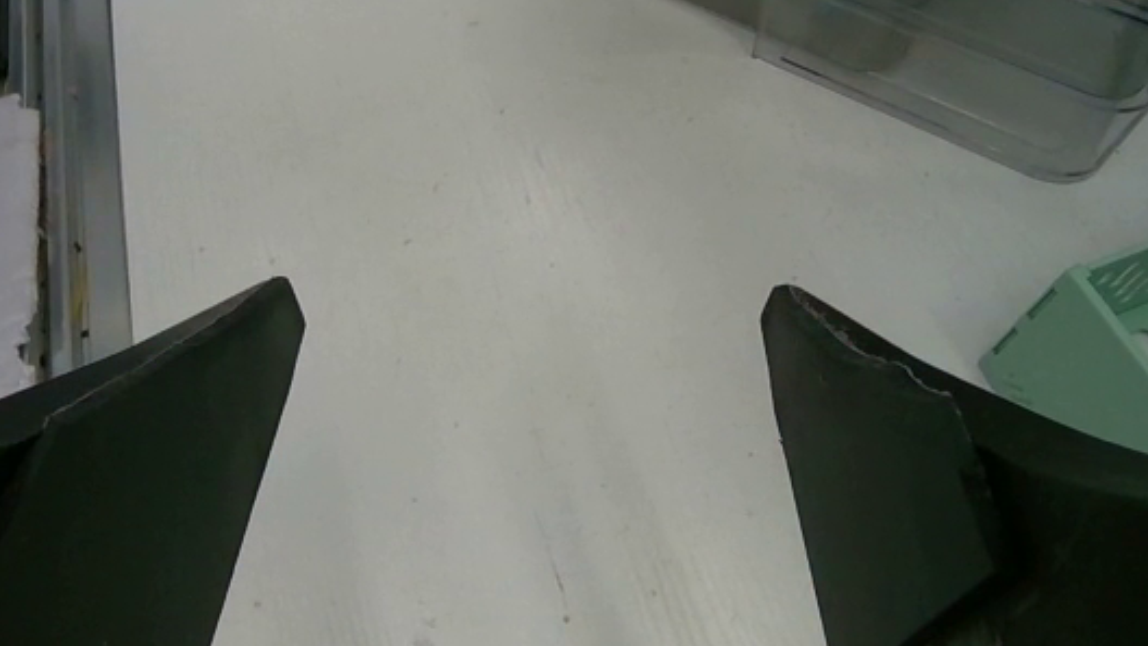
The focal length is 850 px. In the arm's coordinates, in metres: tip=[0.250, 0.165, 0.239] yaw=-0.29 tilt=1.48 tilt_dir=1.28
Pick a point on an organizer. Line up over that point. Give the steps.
Organizer: pixel (957, 3)
Where the gripper would land: (560, 566)
Error right in the picture ≈ 0.174 m
Error up in the picture ≈ 0.215 m
Picture right, in the arm's axes = (cos(yaw), sin(yaw)) = (cos(-0.29), sin(-0.29)) = (0.958, -0.286)
Picture up, in the arm's axes = (-sin(yaw), cos(yaw)) = (0.286, 0.958)
Move = error right * picture right + error up * picture up = 0.174 * (0.958, -0.286) + 0.215 * (0.286, 0.958) = (0.228, 0.156) m
Target = tip + move = (0.250, 0.165) + (0.228, 0.156) = (0.478, 0.321) m
Distance to move = sqrt(0.228^2 + 0.156^2) = 0.276 m
Lined up before the move (within 0.02 m)? 0.276 >= 0.02, so no
